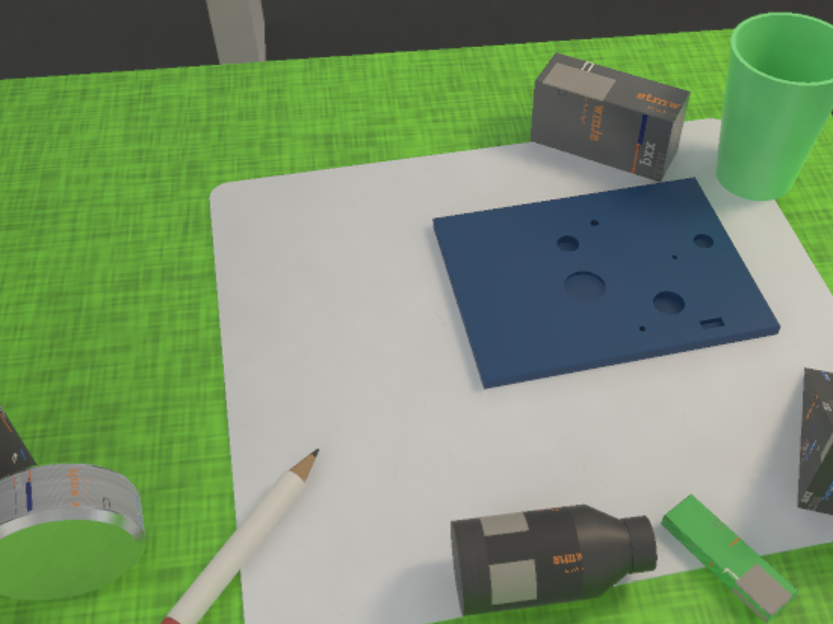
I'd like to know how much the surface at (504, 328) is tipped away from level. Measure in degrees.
Approx. 0 deg

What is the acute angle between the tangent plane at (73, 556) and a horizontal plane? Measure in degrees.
Approx. 90 deg

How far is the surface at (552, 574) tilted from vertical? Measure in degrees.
Approx. 41 deg

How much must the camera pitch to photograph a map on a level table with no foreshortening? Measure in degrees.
Approx. 41 deg

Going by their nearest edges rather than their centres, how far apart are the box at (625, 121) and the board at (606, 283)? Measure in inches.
Approx. 0.3 inches

